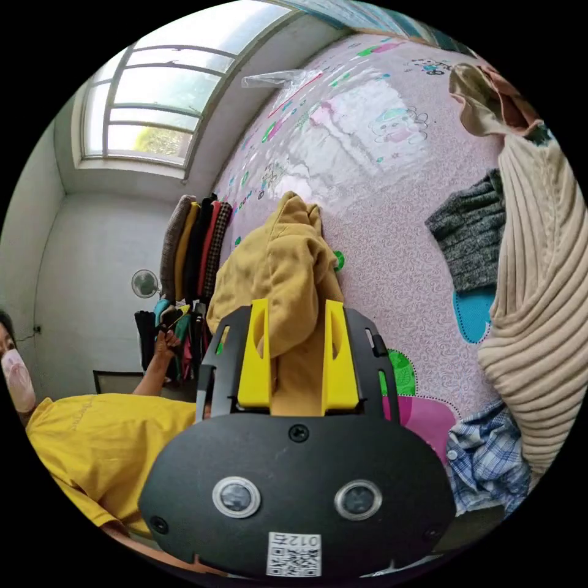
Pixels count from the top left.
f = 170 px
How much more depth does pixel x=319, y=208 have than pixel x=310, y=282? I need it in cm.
11.3 centimeters

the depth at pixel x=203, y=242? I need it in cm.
89.3 centimeters

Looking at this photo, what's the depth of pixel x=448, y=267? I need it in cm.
16.5 centimeters

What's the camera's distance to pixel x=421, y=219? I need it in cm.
19.1 centimeters

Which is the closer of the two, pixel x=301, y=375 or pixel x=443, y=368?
pixel x=443, y=368

